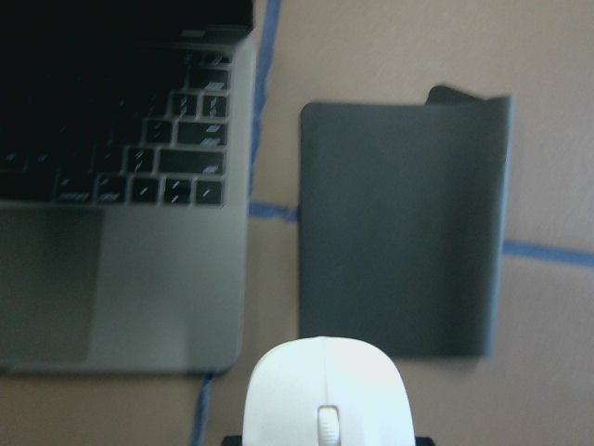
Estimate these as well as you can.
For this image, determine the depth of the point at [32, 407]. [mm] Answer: 241
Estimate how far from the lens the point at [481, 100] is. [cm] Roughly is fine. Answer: 31
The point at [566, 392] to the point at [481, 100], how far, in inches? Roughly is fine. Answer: 8
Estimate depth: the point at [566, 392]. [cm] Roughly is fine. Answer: 27
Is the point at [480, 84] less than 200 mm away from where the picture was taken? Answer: No.
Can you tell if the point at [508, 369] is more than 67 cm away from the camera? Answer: No.
